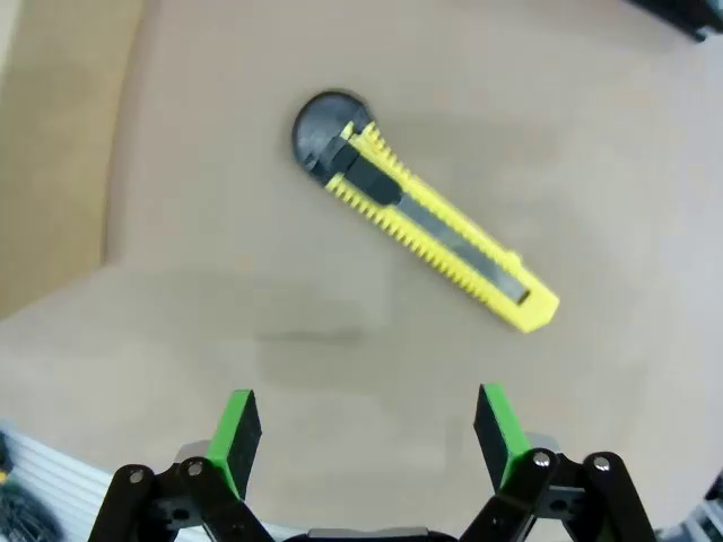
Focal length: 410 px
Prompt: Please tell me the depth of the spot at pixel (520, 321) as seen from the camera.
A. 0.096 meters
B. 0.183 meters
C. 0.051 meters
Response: B. 0.183 meters

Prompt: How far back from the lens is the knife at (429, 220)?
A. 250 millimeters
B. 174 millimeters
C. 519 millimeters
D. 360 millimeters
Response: B. 174 millimeters

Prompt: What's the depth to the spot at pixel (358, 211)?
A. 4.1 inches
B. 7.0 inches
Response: B. 7.0 inches

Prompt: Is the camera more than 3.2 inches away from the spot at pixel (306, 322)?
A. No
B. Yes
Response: B. Yes

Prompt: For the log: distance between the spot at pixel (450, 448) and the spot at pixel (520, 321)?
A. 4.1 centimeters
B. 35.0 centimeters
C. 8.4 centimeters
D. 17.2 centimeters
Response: C. 8.4 centimeters

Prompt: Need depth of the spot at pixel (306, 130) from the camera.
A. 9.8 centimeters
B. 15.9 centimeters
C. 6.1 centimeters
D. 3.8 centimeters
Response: B. 15.9 centimeters

